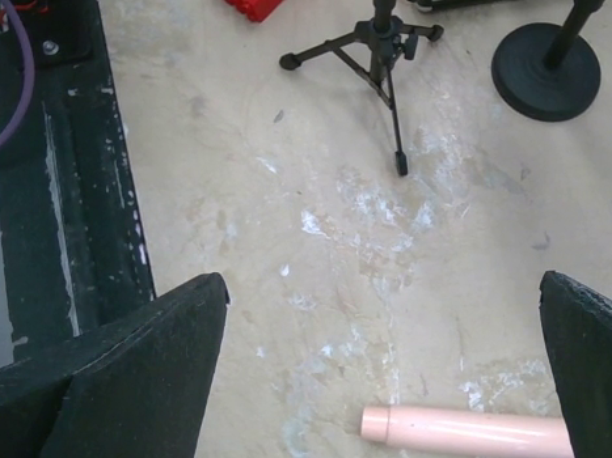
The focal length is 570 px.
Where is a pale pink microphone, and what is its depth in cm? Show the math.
Position in the image: (509, 437)
Edges: (467, 454), (470, 413)
Apparent size = sqrt((470 - 467)^2 + (454 - 413)^2) = 41 px
Actual size ≈ 3.0 cm
Distance from the camera = focal length * actual size / apparent size = 570 * 3.0 / 41 = 41.7 cm
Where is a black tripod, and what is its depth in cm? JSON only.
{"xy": [389, 35], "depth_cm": 46.5}
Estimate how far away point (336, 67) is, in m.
0.56
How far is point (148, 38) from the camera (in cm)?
55.9
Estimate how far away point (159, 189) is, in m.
0.51
